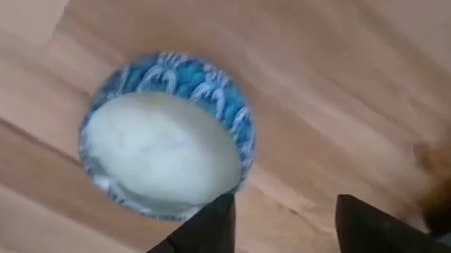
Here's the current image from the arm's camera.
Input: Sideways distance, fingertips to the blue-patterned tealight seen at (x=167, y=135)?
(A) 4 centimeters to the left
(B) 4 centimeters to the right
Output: (A)
